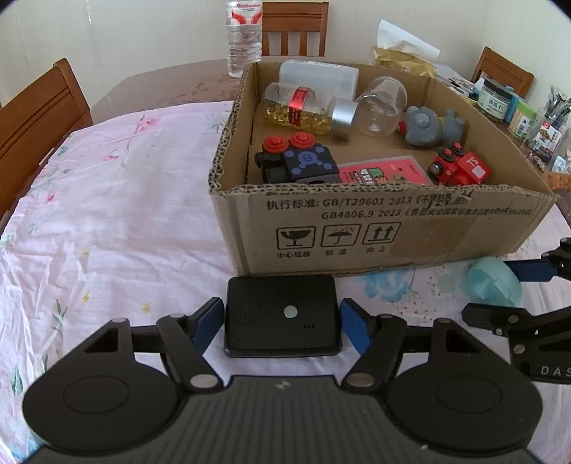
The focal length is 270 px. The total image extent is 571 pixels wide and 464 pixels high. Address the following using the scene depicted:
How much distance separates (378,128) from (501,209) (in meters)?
0.158

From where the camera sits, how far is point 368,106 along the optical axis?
0.233m

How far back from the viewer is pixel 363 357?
70mm

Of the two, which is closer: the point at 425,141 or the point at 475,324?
the point at 475,324

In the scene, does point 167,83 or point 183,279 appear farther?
point 167,83

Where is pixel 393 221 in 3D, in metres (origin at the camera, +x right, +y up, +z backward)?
(0.058, 0.010, -0.131)

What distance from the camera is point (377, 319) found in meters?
0.101

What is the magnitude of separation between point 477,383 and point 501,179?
0.760ft

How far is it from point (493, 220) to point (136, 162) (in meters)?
0.325

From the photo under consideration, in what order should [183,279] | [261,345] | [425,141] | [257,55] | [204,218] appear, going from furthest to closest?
[257,55] > [425,141] > [204,218] > [183,279] > [261,345]

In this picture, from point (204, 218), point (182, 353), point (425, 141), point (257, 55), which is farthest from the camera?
point (257, 55)

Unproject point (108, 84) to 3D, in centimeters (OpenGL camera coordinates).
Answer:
(-89.2, 79.6, -97.0)

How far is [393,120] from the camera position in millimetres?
234

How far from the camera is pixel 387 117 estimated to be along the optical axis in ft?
0.766

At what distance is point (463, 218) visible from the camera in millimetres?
132

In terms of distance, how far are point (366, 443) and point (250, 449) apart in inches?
0.88

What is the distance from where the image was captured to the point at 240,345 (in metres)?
0.134

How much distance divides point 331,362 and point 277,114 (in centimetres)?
22.2

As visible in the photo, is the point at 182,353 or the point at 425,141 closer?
the point at 182,353

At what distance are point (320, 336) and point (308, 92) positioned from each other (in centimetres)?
21.0

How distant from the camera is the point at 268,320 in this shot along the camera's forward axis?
14.2cm

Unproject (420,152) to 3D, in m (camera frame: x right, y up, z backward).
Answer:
(0.139, 0.088, -0.232)

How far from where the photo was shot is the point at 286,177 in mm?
176
